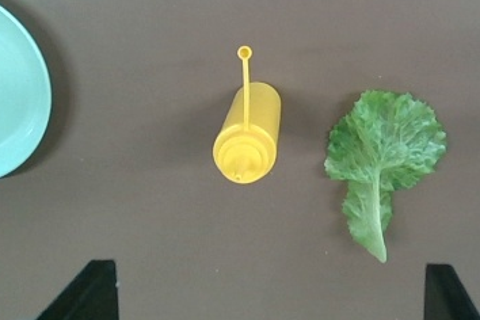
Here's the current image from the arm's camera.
Distance from the fingertips to the green lettuce leaf at column 387, row 143: 0.373 m.
The distance separating the yellow squeeze bottle at column 246, row 144 from the fingertips is 0.223 m.
